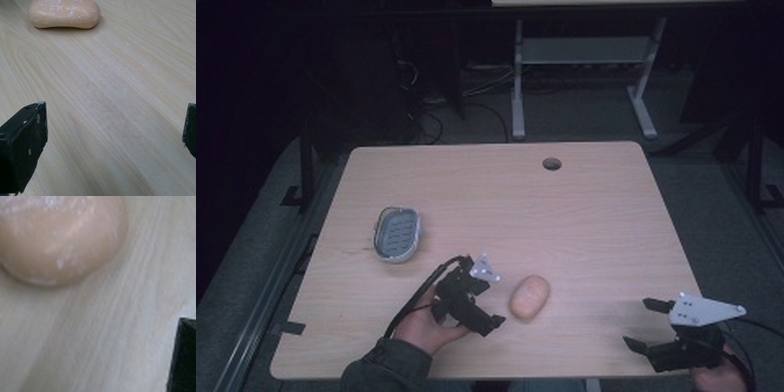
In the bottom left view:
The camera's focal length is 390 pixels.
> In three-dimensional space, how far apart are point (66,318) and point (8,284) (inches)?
1.0 inches
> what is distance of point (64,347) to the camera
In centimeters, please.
15.2 centimeters
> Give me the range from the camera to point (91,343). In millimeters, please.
156 millimeters
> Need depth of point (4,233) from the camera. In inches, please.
5.3 inches
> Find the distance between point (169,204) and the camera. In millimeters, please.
188 millimeters
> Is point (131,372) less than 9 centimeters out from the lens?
no
